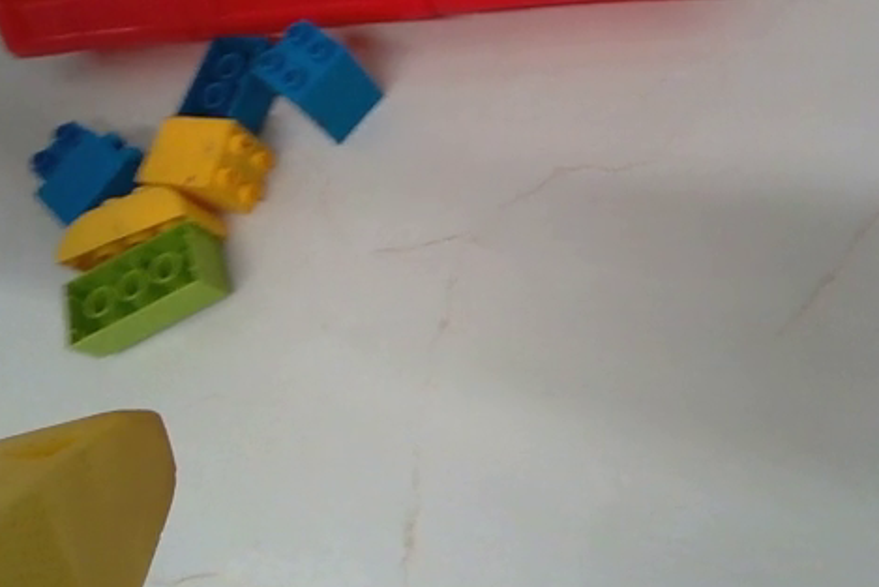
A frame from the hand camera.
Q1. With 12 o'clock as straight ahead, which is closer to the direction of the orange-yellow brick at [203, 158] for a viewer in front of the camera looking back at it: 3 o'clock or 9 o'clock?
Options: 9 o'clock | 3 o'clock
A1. 3 o'clock

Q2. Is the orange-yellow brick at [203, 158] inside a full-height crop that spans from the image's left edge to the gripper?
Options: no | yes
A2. yes

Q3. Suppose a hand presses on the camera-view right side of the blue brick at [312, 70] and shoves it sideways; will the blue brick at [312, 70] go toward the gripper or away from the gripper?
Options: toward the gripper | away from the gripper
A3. away from the gripper

